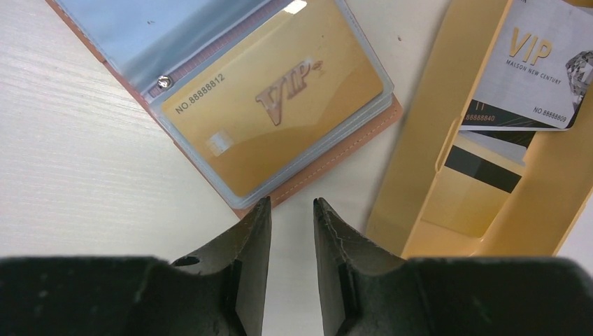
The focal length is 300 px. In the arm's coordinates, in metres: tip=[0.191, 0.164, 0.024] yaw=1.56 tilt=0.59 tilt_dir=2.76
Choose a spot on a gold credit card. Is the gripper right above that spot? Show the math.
Gold credit card: at (293, 80)
Going straight down, the gripper lands at: (287, 194)
Error right in the image ≈ 0.001 m
Error up in the image ≈ 0.058 m
Image right, in the arm's axes = (cos(yaw), sin(yaw)) = (cos(1.56), sin(1.56)) = (0.011, 1.000)
Image up, in the arm's axes = (-sin(yaw), cos(yaw)) = (-1.000, 0.011)
Move = error right × image right + error up × image up = 0.001 × (0.011, 1.000) + 0.058 × (-1.000, 0.011) = (-0.058, 0.002) m
New position = tip + move = (0.191, 0.164) + (-0.058, 0.002) = (0.133, 0.166) m
Distance to move = √((-0.058)² + 0.002²) = 0.058 m
Lined up (within 0.02 m)? 0.058 ≥ 0.02, so no
